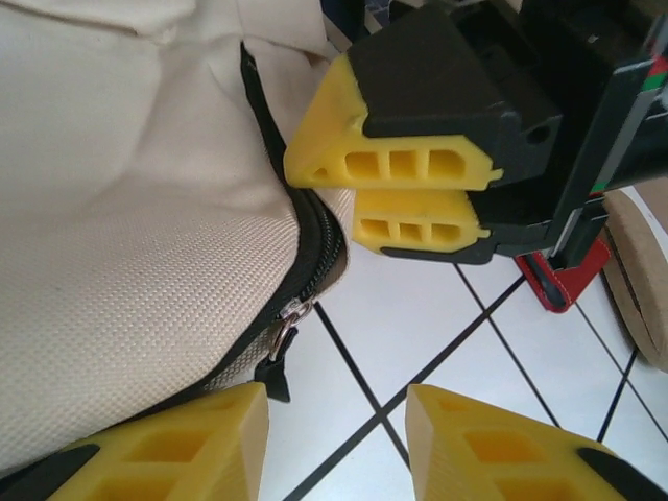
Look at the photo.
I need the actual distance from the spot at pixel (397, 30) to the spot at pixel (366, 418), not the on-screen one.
I'd say 0.139 metres.
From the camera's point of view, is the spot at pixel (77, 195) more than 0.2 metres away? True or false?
false
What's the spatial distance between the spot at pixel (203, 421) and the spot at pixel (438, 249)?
My estimate is 0.098 metres.
